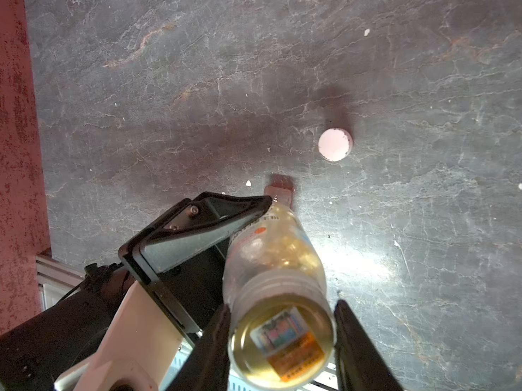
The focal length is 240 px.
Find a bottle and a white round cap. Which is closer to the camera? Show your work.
Bottle: pixel (281, 344), depth: about 8.3 cm
White round cap: pixel (335, 145), depth: about 24.4 cm
Depths: 8.3 < 24.4
Closer to the camera: bottle
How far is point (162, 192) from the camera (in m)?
0.424
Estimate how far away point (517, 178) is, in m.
0.257
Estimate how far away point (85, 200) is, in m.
0.497
